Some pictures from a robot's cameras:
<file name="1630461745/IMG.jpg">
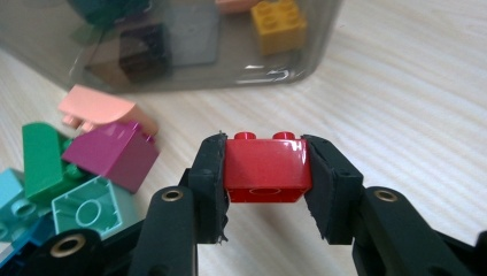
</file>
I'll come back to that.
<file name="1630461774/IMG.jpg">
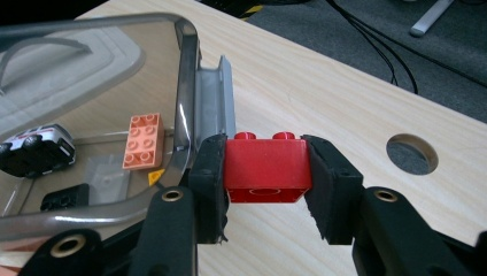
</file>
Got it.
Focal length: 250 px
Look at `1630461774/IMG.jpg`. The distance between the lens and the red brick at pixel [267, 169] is 0.09 meters.
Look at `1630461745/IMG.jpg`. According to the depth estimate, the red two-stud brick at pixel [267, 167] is 0.09 meters from the camera.
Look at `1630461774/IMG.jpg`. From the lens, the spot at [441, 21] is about 1.39 meters away.
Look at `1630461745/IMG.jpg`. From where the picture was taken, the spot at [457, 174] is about 0.13 meters away.
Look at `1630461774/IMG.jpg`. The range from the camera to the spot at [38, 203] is 0.25 meters.
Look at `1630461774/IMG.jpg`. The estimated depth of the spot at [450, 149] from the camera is 0.26 meters.
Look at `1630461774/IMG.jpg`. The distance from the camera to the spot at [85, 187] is 0.25 meters.
